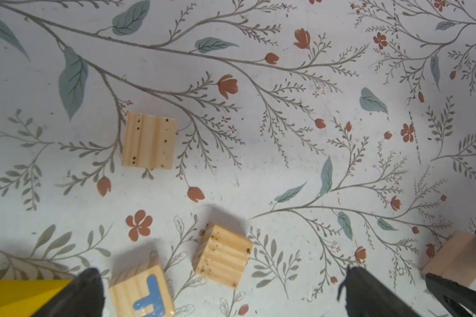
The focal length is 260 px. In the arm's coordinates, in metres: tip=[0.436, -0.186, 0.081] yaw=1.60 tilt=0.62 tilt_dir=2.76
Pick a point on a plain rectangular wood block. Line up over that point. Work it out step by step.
Plain rectangular wood block: at (459, 261)
Where the gripper would land: (192, 230)
Error right in the image ≈ 0.228 m
Error up in the image ≈ -0.038 m
Image right, in the arm's axes = (cos(yaw), sin(yaw)) = (cos(1.60), sin(1.60)) = (-0.029, 1.000)
Image up, in the arm's axes = (-sin(yaw), cos(yaw)) = (-1.000, -0.029)
Move = error right × image right + error up × image up = 0.228 × (-0.029, 1.000) + (-0.038) × (-1.000, -0.029) = (0.031, 0.229) m
Target = tip + move = (0.436, -0.186) + (0.031, 0.229) = (0.467, 0.043) m
Distance to move = √(0.031² + 0.229²) = 0.231 m
Lined up already (within 0.02 m)? 0.231 ≥ 0.02, so no
